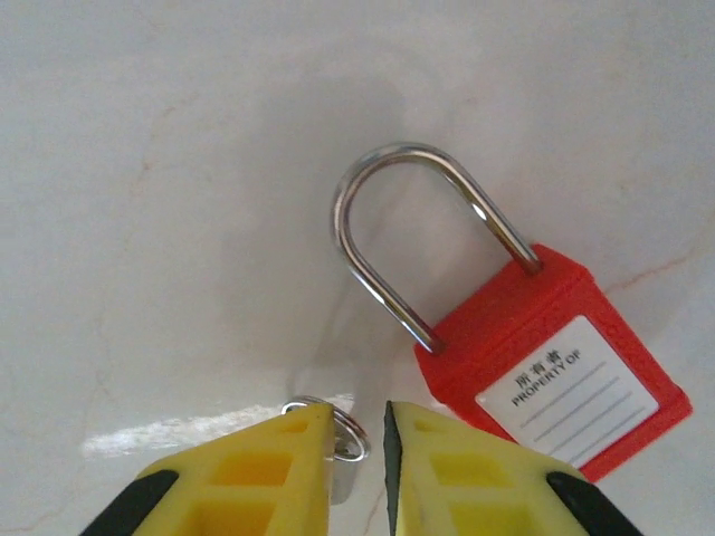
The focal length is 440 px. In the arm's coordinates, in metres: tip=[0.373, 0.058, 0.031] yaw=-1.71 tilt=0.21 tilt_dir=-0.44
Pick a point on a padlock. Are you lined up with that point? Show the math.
Padlock: at (549, 367)
Spot straight below the gripper: (357, 386)
Error right in the picture ~ 0.037 m
Error up in the picture ~ 0.015 m
Picture right, in the arm's axes = (cos(yaw), sin(yaw)) = (cos(-1.71), sin(-1.71)) = (-0.139, -0.990)
Picture up, in the arm's axes = (-sin(yaw), cos(yaw)) = (0.990, -0.139)
Move = error right * picture right + error up * picture up = 0.037 * (-0.139, -0.990) + 0.015 * (0.990, -0.139) = (0.010, -0.039) m
Target = tip + move = (0.373, 0.058) + (0.010, -0.039) = (0.383, 0.019) m
Distance to move = sqrt(0.010**2 + (-0.039)**2) = 0.040 m
Lined up (within 0.02 m)? 0.040 >= 0.02, so no
